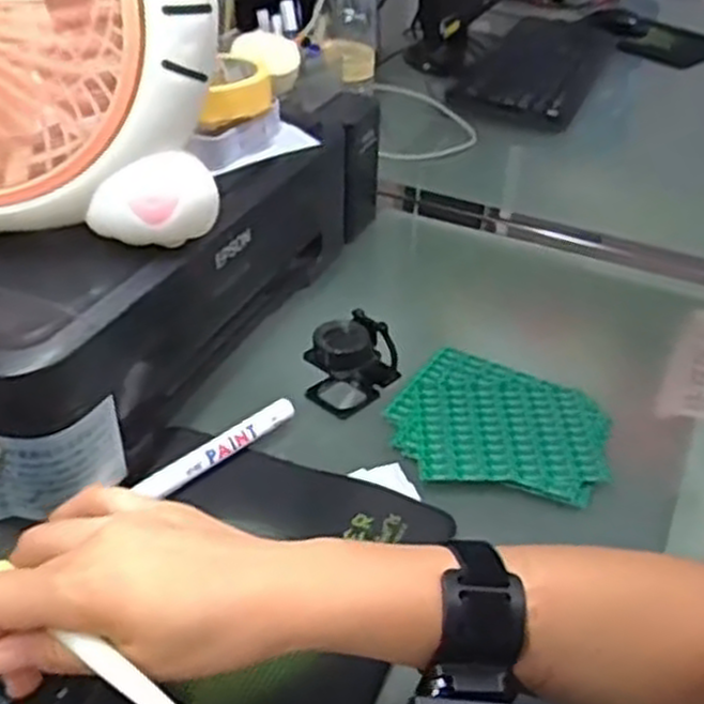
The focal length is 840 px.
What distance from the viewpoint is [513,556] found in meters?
0.361

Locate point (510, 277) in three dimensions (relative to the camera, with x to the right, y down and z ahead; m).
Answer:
(0.155, -0.071, 0.815)

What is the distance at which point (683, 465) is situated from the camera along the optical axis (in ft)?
1.836

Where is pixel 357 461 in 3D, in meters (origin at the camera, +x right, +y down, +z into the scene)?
(0.004, 0.072, 0.543)

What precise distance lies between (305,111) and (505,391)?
0.295 m

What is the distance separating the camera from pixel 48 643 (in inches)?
12.77

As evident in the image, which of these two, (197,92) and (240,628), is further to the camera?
(197,92)

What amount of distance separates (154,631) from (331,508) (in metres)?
0.204

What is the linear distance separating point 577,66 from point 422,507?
0.857 meters

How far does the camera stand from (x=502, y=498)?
0.519 meters

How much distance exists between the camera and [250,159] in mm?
605

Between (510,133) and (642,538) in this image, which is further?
(510,133)

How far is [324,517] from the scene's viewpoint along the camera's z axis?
0.499 metres

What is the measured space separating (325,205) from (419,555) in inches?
15.96

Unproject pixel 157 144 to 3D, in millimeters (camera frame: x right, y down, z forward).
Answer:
(-105, -112, 489)

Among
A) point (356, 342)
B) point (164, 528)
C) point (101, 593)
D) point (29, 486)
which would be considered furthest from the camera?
point (356, 342)

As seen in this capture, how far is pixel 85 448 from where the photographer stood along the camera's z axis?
0.463 metres

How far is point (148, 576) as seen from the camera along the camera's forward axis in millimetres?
319

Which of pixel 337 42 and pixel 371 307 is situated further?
pixel 337 42

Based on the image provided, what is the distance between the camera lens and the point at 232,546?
350mm

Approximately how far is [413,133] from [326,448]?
749 mm

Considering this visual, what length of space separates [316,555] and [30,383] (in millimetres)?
180

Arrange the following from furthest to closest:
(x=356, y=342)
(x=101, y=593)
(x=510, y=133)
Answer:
1. (x=510, y=133)
2. (x=356, y=342)
3. (x=101, y=593)
